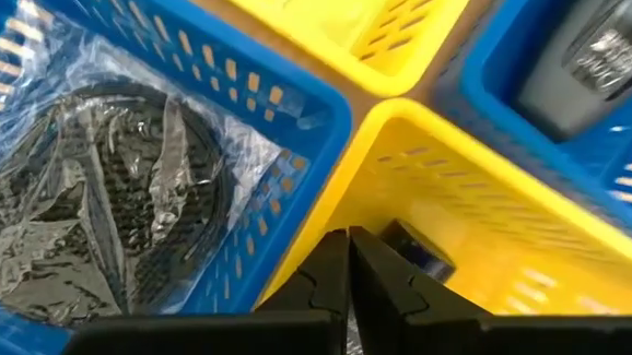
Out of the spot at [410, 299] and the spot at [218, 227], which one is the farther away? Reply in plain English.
The spot at [218, 227] is deeper.
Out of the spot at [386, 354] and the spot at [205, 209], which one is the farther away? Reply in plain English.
The spot at [205, 209] is deeper.
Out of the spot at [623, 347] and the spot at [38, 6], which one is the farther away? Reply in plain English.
The spot at [38, 6] is deeper.
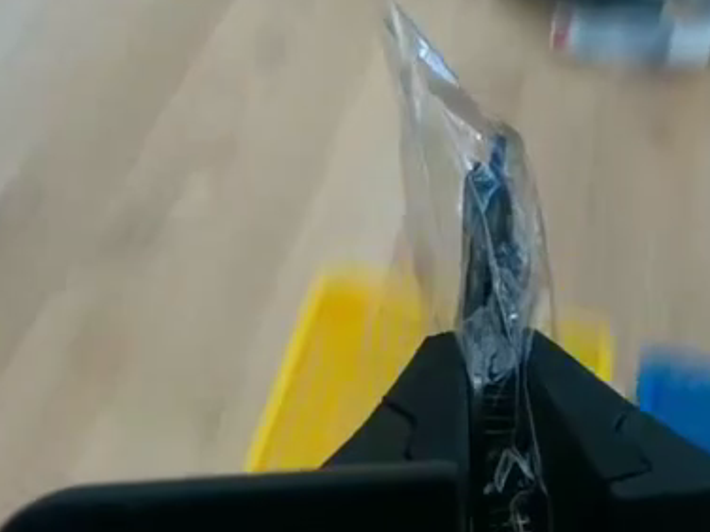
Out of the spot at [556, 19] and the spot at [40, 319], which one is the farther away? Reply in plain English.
The spot at [556, 19] is deeper.
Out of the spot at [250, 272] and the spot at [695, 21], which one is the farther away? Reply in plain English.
The spot at [695, 21] is deeper.
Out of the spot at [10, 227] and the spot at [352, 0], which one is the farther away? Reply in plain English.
The spot at [352, 0] is deeper.
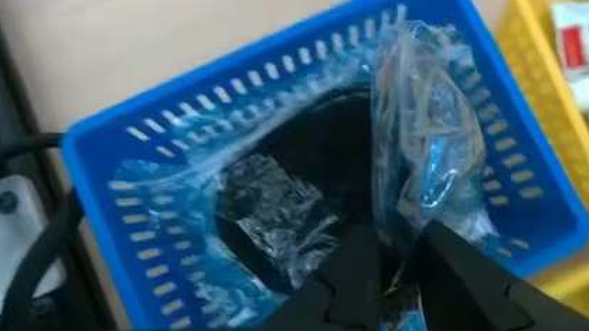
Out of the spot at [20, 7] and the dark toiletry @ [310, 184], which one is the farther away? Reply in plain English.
The spot at [20, 7] is deeper.
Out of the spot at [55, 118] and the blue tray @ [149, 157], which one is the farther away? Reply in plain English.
The spot at [55, 118] is deeper.
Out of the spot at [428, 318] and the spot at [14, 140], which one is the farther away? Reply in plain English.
The spot at [14, 140] is deeper.
